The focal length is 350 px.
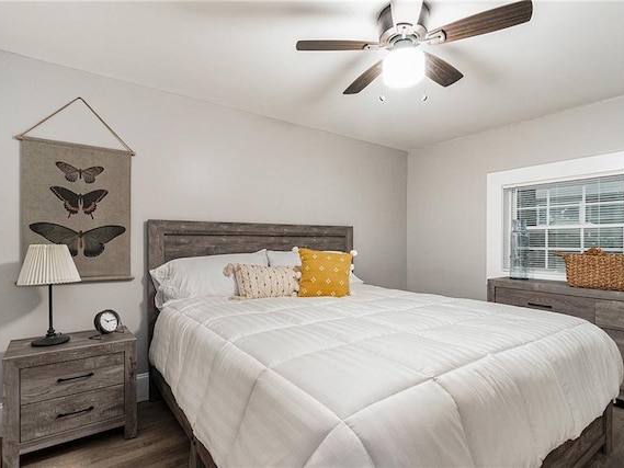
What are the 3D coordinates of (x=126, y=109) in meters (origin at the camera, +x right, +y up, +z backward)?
(-1.40, 0.94, -2.57)

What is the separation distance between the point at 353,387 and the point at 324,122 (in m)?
2.93

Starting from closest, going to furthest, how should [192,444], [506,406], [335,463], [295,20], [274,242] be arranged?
[335,463], [506,406], [192,444], [295,20], [274,242]

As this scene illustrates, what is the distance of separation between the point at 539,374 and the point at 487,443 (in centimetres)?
45

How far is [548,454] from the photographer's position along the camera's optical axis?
4.73 ft

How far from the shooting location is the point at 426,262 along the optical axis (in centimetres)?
439

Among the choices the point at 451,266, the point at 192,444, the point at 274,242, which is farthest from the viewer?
the point at 451,266

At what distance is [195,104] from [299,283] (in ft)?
5.67

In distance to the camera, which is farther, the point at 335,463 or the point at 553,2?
the point at 553,2

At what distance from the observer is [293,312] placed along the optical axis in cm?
201

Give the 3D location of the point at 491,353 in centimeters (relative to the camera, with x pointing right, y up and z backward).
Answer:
(69, -46, -136)

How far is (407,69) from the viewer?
1.83 meters

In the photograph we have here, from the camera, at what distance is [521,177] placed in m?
3.52

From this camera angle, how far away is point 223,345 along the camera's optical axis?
1.52m

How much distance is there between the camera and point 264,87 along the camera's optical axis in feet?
8.78

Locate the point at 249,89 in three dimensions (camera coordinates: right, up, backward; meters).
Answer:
(-0.50, 1.14, -2.72)

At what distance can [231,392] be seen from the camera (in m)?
1.29

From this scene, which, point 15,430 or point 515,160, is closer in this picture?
point 15,430

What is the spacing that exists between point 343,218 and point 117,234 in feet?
7.59

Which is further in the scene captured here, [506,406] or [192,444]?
[192,444]

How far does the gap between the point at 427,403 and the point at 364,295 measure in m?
1.72

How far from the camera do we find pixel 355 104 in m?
3.05

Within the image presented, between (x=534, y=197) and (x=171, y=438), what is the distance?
12.7 ft
